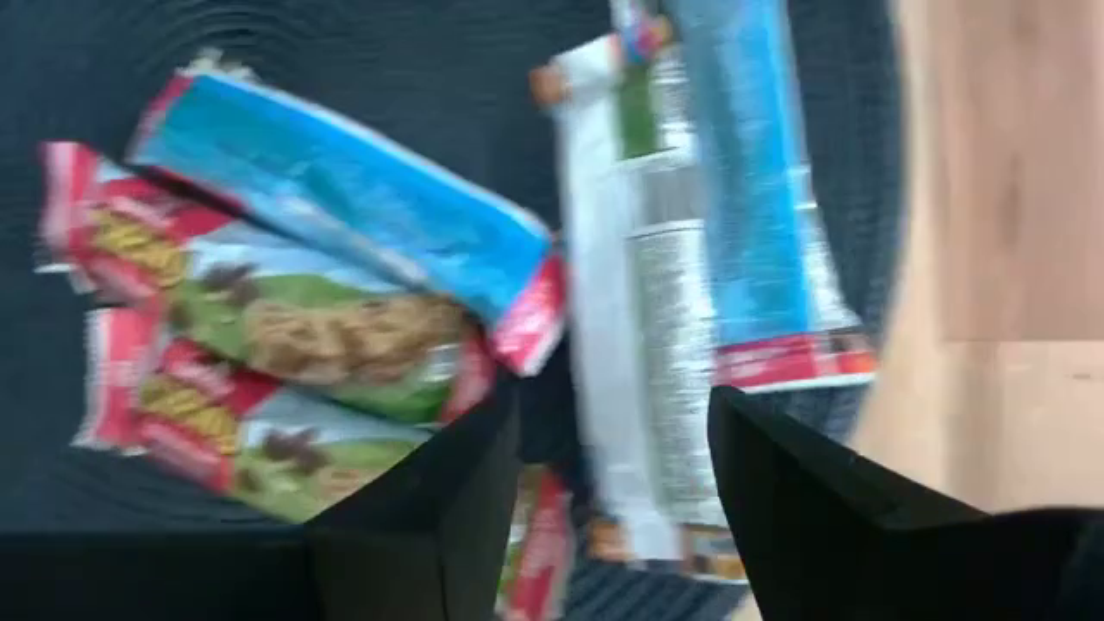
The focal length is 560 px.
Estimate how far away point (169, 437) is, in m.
0.14
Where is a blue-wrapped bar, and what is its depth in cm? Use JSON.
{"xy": [345, 181], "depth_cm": 13.6}
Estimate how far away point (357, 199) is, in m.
0.14
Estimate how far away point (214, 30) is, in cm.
17.0
